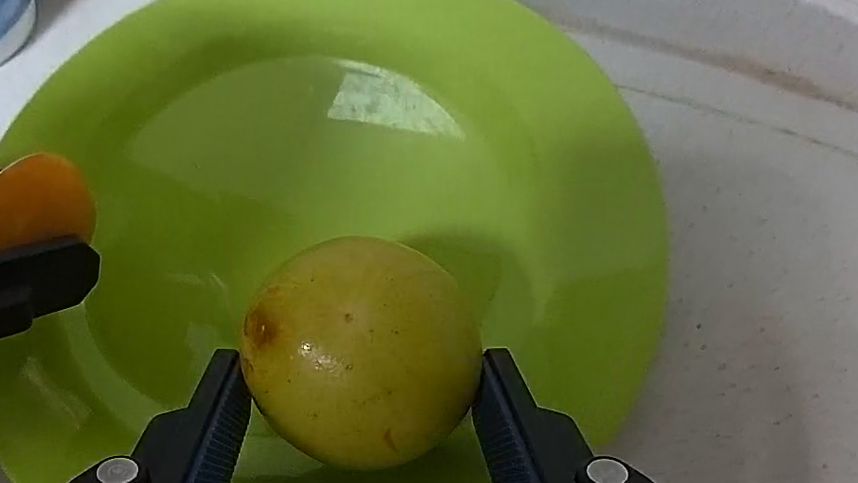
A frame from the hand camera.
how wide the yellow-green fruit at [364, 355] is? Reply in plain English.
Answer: Looks like 1.7 inches.
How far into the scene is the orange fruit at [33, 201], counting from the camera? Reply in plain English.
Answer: I'd say 5.0 inches.
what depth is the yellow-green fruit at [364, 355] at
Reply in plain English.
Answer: Roughly 3.7 inches from the viewpoint.
